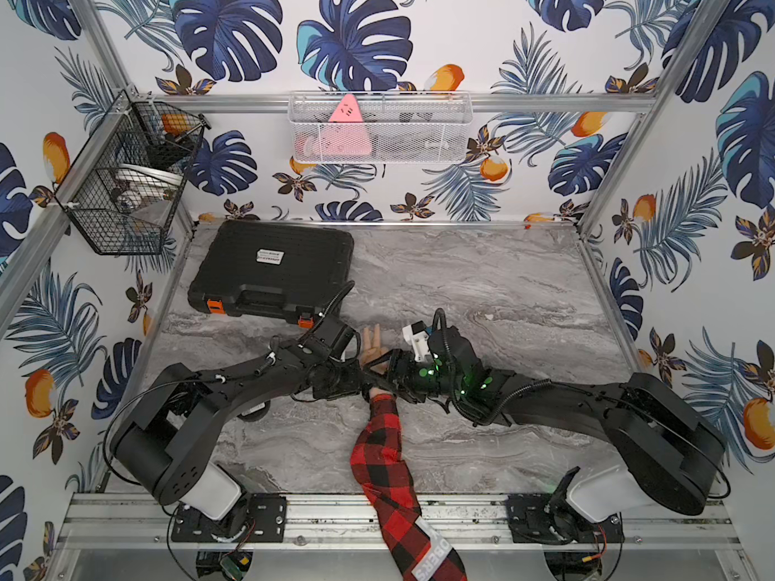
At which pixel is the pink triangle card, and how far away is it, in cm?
(345, 134), 92.8 cm
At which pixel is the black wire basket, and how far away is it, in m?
(130, 179), 0.807 m
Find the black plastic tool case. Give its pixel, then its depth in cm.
(286, 269), 106.7 cm
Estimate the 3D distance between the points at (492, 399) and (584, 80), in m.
0.753
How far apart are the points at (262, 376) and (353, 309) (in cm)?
50.3
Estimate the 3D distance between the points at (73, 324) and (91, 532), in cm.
37.5
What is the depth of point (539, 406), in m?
0.566
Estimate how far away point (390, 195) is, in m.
1.213
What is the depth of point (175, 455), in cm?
44.4
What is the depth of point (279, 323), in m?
1.025
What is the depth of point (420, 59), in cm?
89.7
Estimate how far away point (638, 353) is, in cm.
103.3
